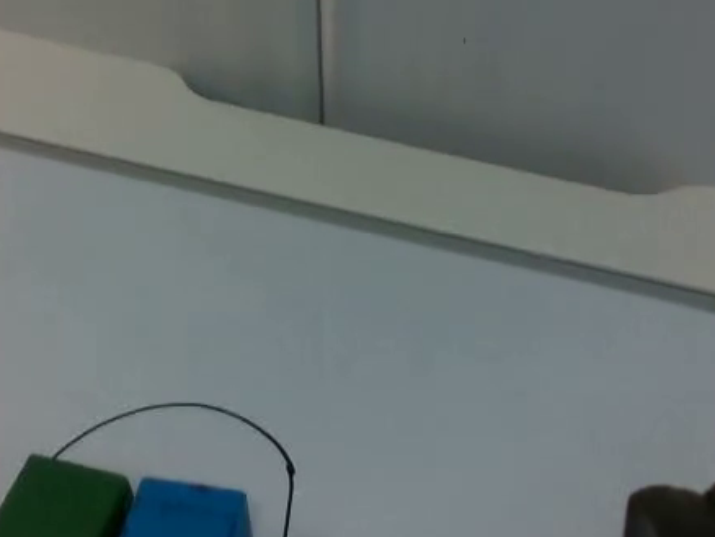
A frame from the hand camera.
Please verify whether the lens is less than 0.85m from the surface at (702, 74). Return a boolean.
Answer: True
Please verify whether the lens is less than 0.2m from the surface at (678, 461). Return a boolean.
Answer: False
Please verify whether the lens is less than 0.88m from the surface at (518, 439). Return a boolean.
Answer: True
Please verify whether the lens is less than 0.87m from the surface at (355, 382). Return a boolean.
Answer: True
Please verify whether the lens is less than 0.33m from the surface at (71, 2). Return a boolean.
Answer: False
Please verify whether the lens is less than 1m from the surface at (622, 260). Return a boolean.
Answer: True
